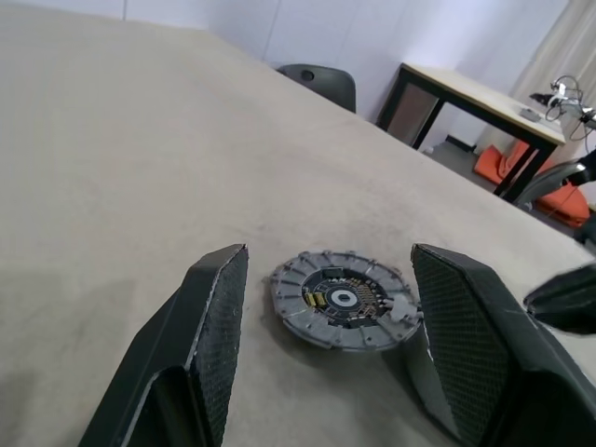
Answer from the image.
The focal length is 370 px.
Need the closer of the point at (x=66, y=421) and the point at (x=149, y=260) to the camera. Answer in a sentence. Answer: That's the point at (x=66, y=421).
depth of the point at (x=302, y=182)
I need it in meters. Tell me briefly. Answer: About 0.343 meters.
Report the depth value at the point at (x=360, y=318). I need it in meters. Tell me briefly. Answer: 0.202 meters or so.
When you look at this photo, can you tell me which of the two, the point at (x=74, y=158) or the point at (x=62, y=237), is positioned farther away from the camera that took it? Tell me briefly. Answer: Looks like the point at (x=74, y=158).
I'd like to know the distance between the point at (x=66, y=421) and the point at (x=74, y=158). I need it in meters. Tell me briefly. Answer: Roughly 0.185 meters.
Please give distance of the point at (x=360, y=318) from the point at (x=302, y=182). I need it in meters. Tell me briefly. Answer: Just about 0.171 meters.
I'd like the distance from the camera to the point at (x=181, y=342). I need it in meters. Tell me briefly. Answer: Close to 0.062 meters.
